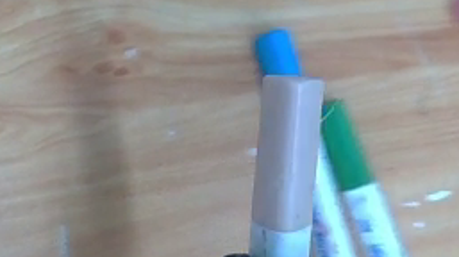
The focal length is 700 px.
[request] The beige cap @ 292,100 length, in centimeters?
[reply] 3.0 cm.
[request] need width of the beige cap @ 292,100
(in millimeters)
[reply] 12 mm.
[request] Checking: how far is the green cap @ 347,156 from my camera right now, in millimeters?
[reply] 237 mm.
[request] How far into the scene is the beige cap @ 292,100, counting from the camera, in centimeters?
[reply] 13.5 cm.
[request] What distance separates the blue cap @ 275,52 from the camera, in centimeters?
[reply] 23.0 cm.
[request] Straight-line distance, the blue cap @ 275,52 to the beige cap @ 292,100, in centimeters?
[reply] 10.0 cm.
